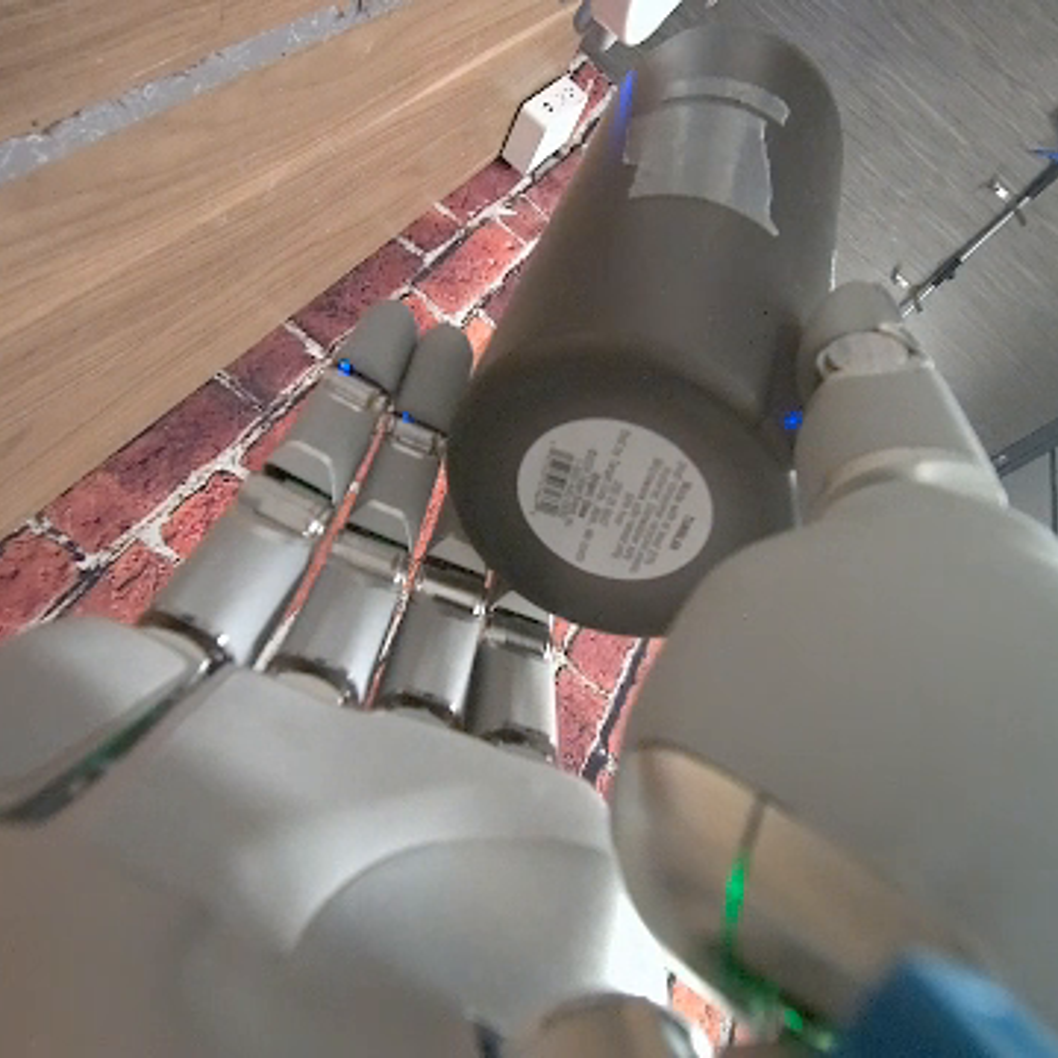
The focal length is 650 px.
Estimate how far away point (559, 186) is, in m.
0.961
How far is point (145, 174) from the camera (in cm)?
38.0
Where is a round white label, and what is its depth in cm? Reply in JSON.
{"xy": [609, 530], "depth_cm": 11.3}
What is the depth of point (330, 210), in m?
0.594
